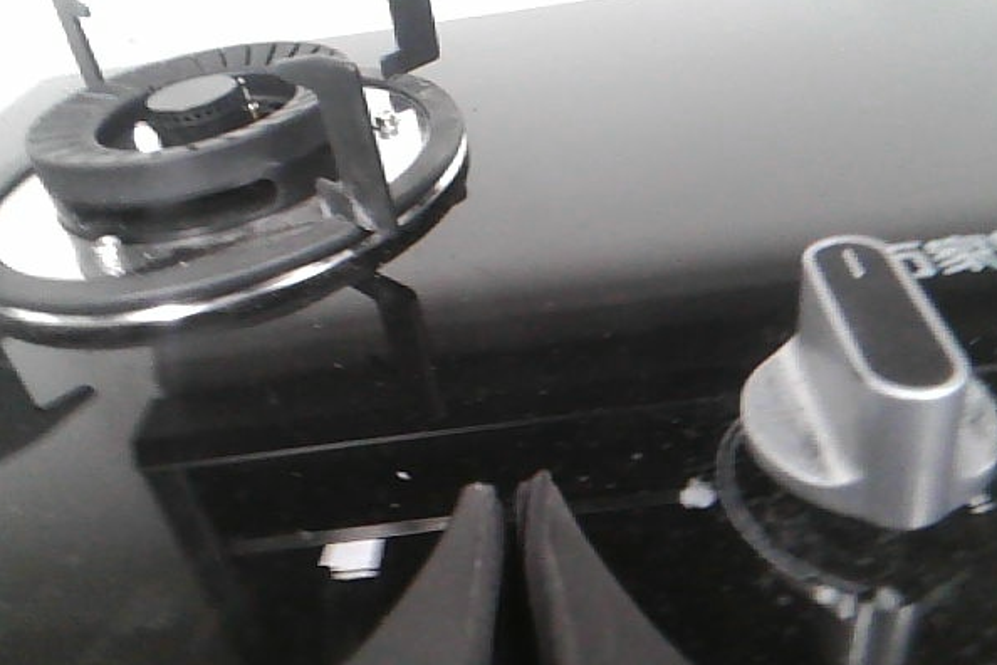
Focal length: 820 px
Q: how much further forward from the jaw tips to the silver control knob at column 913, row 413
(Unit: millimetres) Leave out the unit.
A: 10
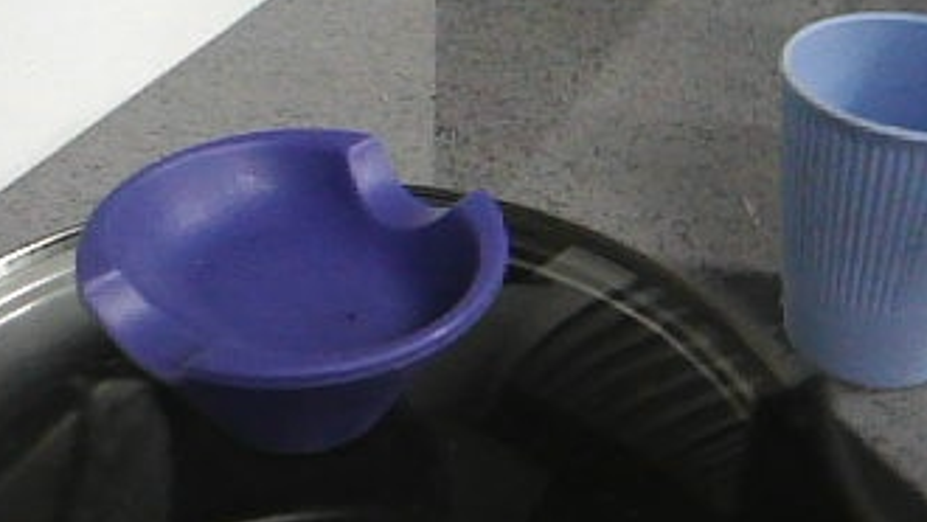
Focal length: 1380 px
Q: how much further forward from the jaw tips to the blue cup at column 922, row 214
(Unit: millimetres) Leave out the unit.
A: 274
